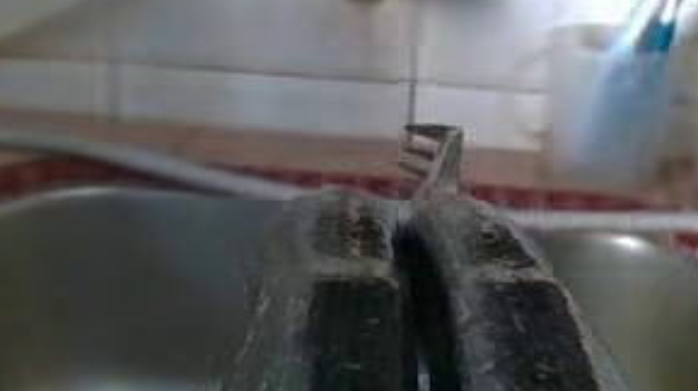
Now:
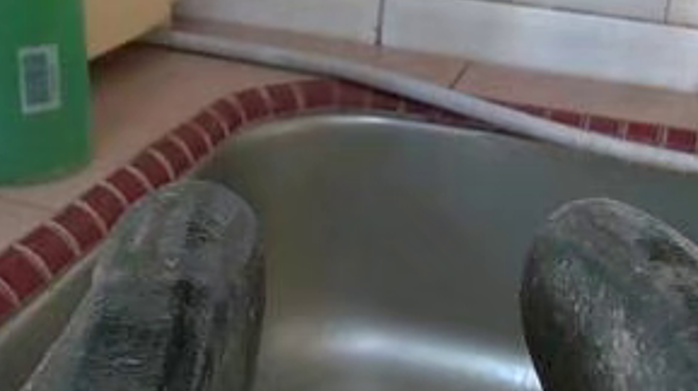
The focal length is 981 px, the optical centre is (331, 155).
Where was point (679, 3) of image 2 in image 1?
[376, 61]
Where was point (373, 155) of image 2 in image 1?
[100, 225]
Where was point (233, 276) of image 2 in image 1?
on the gripper
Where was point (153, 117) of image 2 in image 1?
out of view
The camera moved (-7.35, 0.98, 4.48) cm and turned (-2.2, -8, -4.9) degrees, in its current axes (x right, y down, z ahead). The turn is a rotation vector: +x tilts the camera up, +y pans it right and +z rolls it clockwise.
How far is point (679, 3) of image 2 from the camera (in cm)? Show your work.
Match in image 1: (376, 61)
Lens distortion: small
Corrected for the turn = (376, 61) rotated by (2.2, 8, 4.9) degrees = (525, 31)
Shift in x = 525 - 679 = -154 px
Pixels from centre = 525 - 331 = 194 px
Depth = (focal length * move right - pixels from centre * move ahead) / shift = (981 * (-7.35) - 194 * 4.48) / (-154) = (-7210.35 - 869.12) / (-154) = -8079.47 / (-154) = 52.5 cm
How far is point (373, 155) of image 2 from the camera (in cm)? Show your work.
Match in image 1: (100, 225)
Lens distortion: small
Corrected for the turn = (100, 225) rotated by (2.2, 8, 4.9) degrees = (238, 172)
Shift in x = 238 - 373 = -135 px
Pixels from centre = 238 - 331 = -93 px
Depth = (focal length * move right - pixels from centre * move ahead) / shift = (981 * (-7.35) - (-93) * 4.48) / (-135) = (-7210.35 - (-416.64)) / (-135) = -6793.71 / (-135) = 50.3 cm
